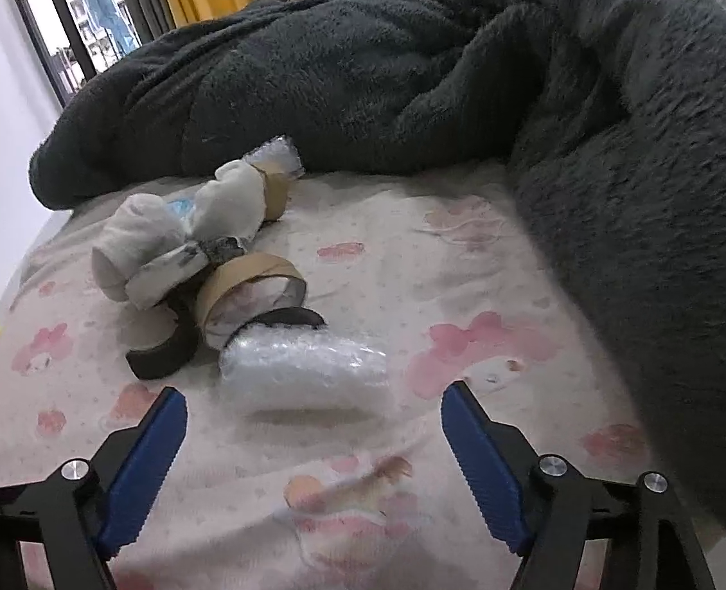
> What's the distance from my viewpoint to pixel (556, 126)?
20.8 centimeters
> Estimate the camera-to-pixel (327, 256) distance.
23.4 centimeters
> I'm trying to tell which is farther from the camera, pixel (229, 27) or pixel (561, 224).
pixel (229, 27)
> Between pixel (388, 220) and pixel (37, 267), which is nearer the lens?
pixel (388, 220)
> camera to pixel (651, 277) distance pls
10.6 centimeters
